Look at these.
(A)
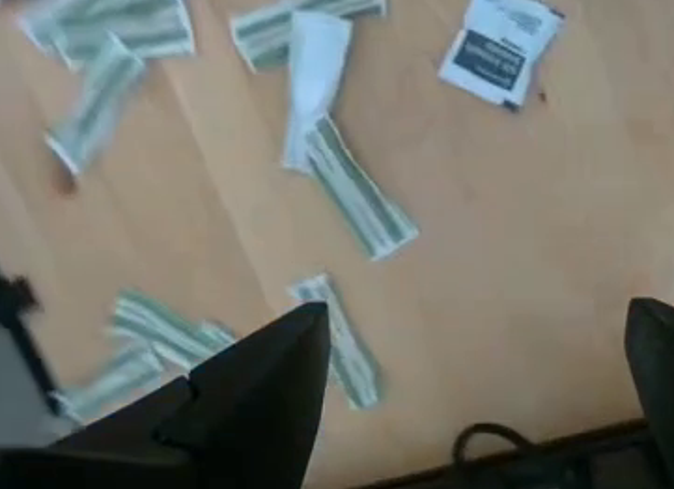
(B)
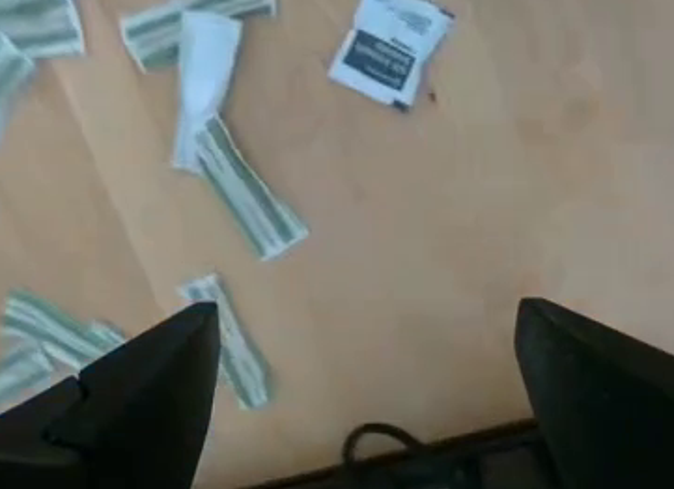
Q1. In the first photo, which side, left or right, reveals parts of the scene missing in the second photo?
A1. left

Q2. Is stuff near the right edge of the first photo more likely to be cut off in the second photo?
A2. no

